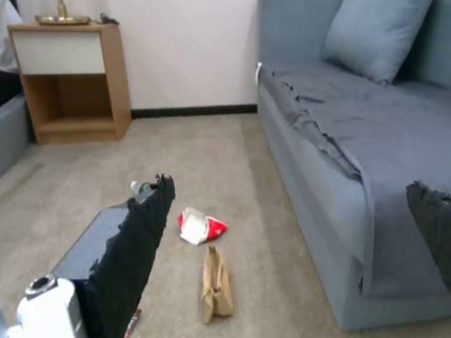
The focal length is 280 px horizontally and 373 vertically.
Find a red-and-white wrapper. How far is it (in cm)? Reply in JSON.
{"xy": [199, 227], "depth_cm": 92.9}
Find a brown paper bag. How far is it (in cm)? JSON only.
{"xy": [216, 285], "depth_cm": 74.0}
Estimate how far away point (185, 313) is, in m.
0.714
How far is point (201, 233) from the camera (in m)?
0.921
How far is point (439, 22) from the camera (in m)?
1.147
